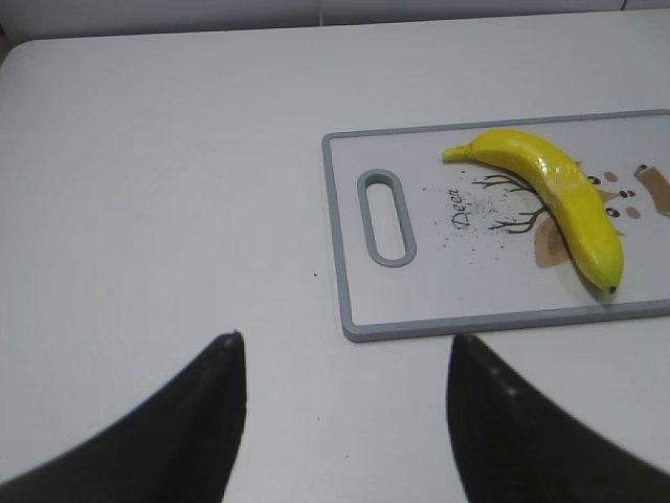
**How much more forward travel do the fingers need to be level with the banana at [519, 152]? Report lengths in centimetres. Tell me briefly.**
35.0 centimeters more.

**In image terms, is the banana left of the end effector?**
No.

